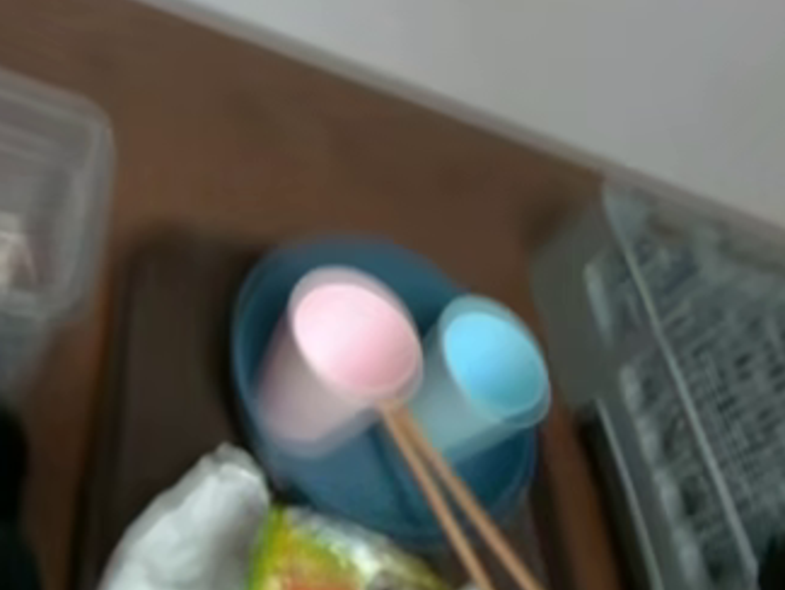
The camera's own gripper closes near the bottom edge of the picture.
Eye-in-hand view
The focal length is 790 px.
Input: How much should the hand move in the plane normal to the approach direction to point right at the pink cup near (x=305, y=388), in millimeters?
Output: left: 48 mm, down: 146 mm
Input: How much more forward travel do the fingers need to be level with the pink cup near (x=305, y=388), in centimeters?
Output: 26.6 cm
